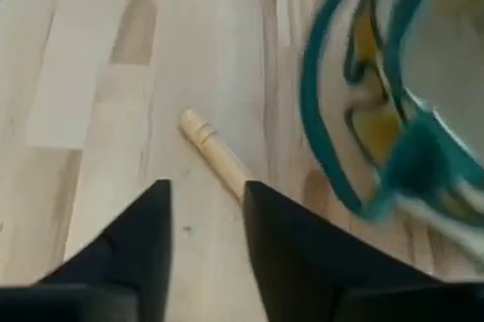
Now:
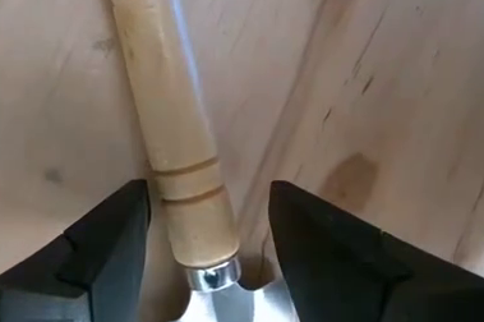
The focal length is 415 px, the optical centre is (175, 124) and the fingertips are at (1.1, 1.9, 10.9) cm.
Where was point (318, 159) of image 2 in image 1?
[293, 177]
